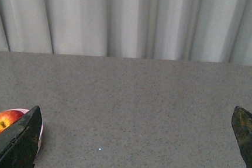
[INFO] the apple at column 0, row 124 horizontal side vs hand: left
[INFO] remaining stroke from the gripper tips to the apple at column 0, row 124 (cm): 20
